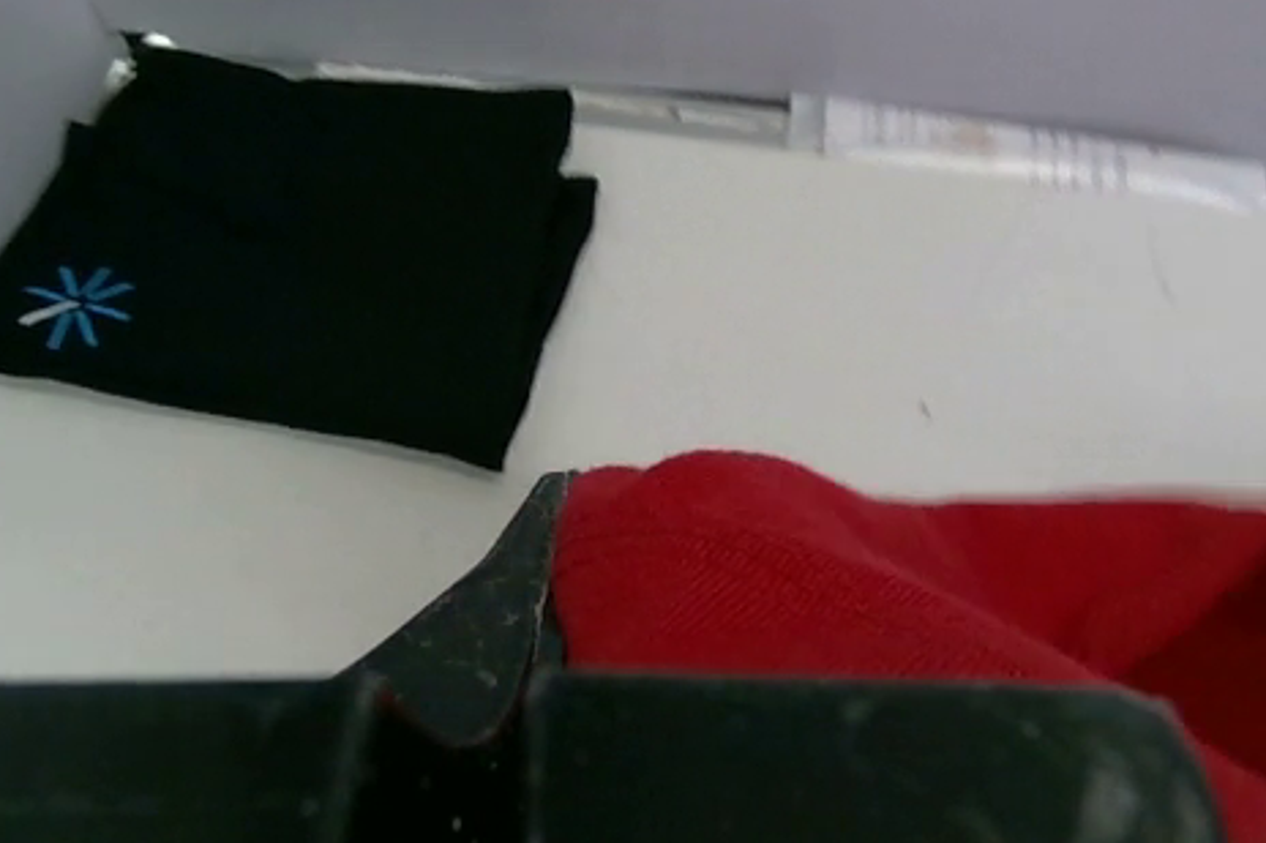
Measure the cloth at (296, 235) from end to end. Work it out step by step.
True span ≈ 28.9 cm
Opposite edges: (51, 187), (565, 288)
Span in pixels = √((565 - 51)² + (288 - 187)²) = 524 px
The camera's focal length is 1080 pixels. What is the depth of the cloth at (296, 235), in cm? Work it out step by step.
Distance = focal length × true span / span in pixels = 1080 × 28.9 / 524 = 59.6 cm
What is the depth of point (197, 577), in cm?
52.1
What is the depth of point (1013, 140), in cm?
68.5
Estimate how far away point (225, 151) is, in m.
0.610
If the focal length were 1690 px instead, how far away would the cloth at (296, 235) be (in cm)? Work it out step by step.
Distance = focal length × true span / span in pixels = 1690 × 28.9 / 524 = 93.2 cm
